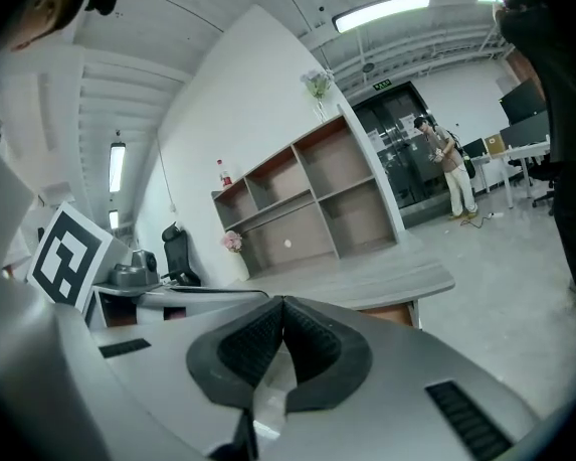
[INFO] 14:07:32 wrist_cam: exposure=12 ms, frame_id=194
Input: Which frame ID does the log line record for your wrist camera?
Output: The log line records frame ID 194.
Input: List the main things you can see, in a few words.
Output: Desk, shelf unit, flowers, bottle, black chair, black-and-white marker, person, doors
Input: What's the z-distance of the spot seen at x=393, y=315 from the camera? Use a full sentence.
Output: The distance between the lens and the spot seen at x=393, y=315 is 30.3 centimeters.
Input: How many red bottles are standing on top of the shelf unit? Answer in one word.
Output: One
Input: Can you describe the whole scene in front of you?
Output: You are in an office-like room with white walls and ceiling lights, seen at a tilt past your dark gripper jaws. A desk with an open shelf unit stands against the wall, decorated with flowers and a bottle. A person in light trousers stands further back near dark glass doors.
